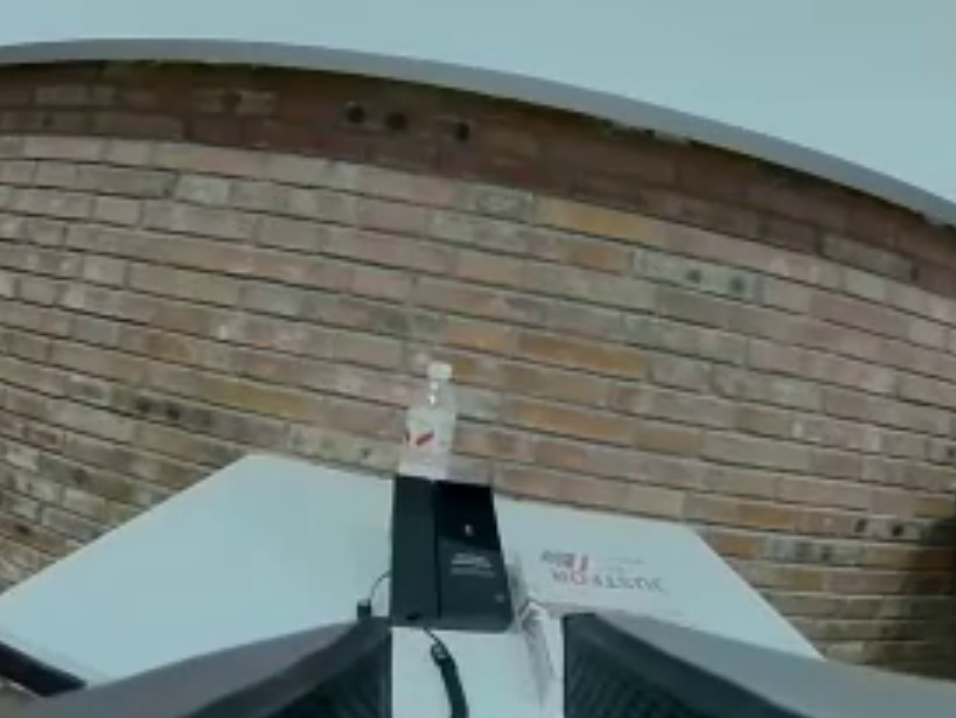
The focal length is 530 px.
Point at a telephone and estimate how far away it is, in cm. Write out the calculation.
Pixel: (449, 551)
Edges: (393, 553), (502, 553)
Size in pixels = 502 − 393 = 109 px
Physical size ≈ 11.6 cm
Distance from the camera = focal length × physical size / size in pixels = 530 × 11.6 / 109 = 56.4 cm
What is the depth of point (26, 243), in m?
0.92
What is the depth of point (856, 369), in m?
0.92
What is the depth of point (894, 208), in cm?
89.8
